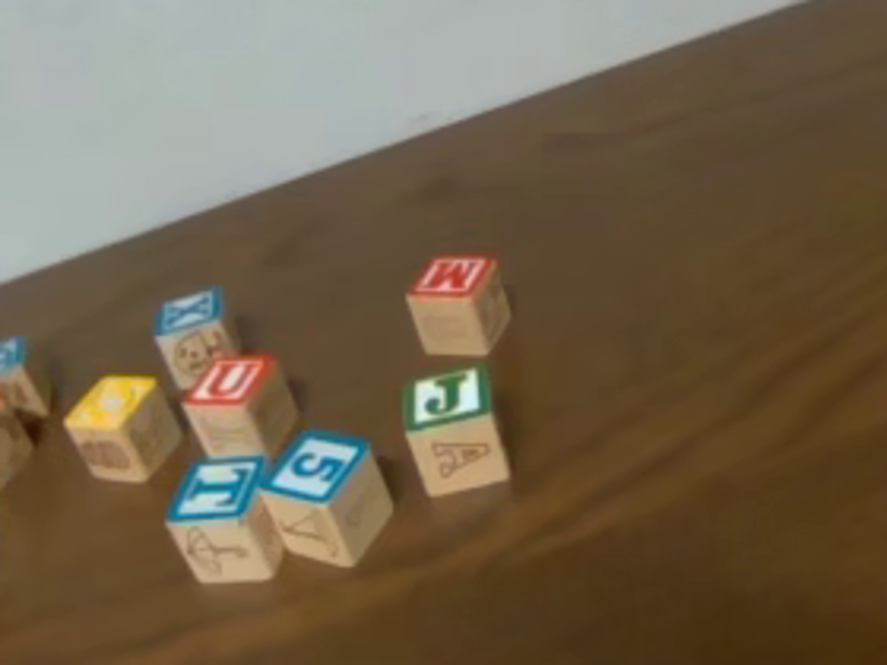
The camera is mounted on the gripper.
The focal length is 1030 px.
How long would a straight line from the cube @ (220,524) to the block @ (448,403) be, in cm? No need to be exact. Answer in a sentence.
From the cube @ (220,524) to the block @ (448,403) it is 9cm.
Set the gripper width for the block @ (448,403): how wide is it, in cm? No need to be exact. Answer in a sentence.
To grasp the block @ (448,403), the gripper must open about 3cm.
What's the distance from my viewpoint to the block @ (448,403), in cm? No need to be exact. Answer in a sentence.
The range from the camera to the block @ (448,403) is 35cm.
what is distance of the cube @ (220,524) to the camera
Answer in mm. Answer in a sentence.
The distance from the camera to the cube @ (220,524) is 335mm.
